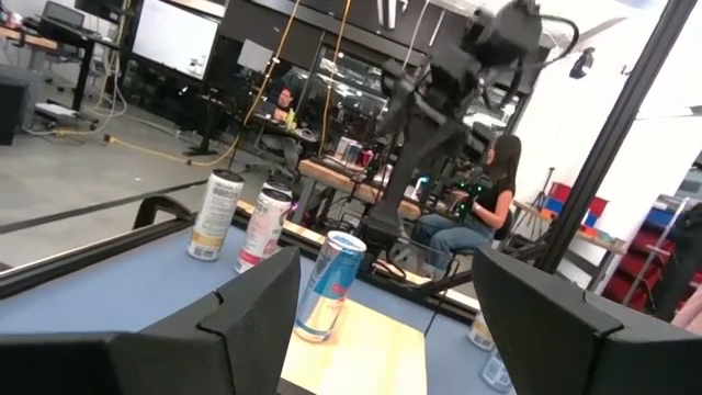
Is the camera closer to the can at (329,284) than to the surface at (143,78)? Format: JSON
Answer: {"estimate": true}
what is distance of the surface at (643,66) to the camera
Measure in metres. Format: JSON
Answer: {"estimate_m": 0.662}
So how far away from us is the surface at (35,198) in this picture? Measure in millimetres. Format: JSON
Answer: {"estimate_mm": 2159}
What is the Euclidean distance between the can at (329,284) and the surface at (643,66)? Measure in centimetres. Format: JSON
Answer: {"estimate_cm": 71.6}
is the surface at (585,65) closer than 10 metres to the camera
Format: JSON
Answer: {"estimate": true}
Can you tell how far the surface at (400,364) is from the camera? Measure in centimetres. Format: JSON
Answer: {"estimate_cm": 46.3}
